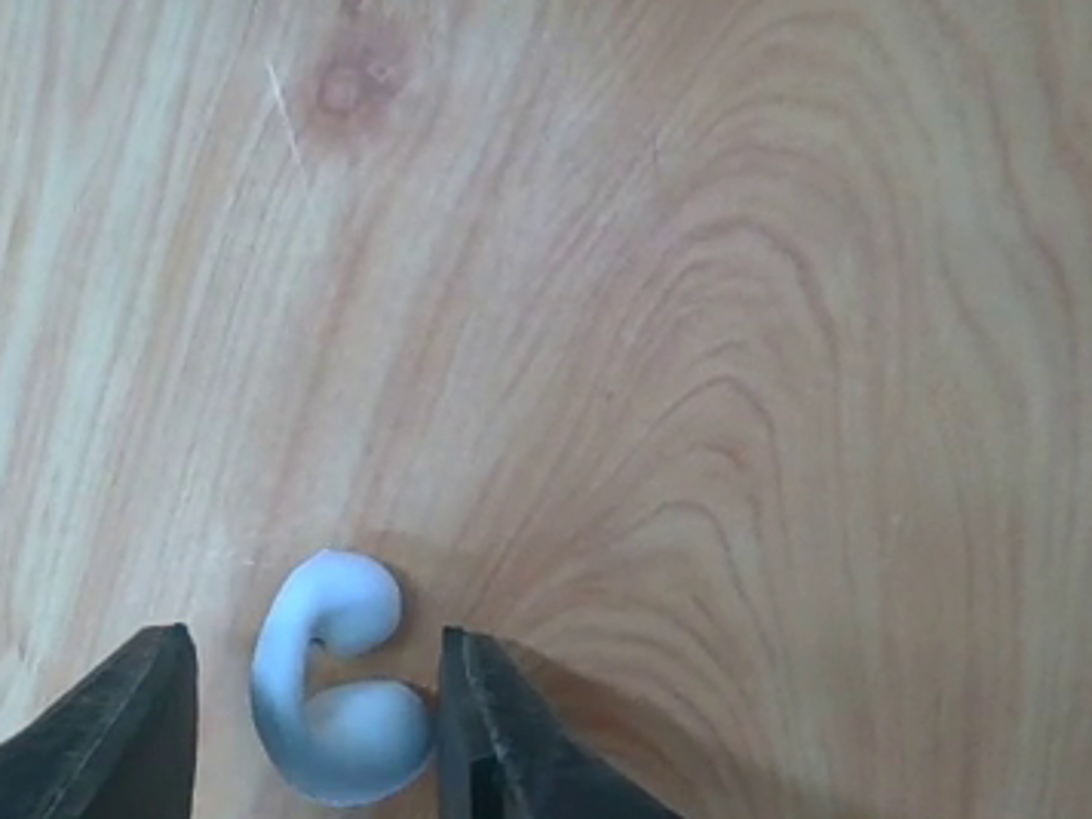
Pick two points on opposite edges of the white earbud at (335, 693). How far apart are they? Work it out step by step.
Actual span ≈ 2.9 cm
Opposite edges: (306, 561), (360, 803)
Span in pixels = √((360 − 306)² + (803 − 561)²) = 248 px
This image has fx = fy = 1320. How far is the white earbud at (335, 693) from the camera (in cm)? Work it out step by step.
Distance = focal length × actual span / span in pixels = 1320 × 2.9 / 248 = 15.4 cm
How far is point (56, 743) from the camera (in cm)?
10.7
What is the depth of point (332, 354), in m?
0.155
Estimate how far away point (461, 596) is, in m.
0.153
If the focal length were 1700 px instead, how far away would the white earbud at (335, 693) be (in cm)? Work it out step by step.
Distance = focal length × actual span / span in pixels = 1700 × 2.9 / 248 = 19.9 cm
